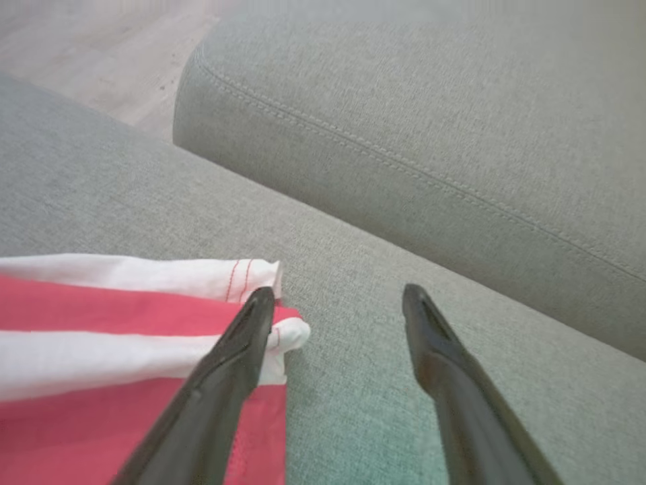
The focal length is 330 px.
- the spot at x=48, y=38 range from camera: 802mm
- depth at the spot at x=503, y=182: 267mm
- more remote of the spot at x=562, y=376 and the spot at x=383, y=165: the spot at x=383, y=165
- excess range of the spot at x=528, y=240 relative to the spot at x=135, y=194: 98mm
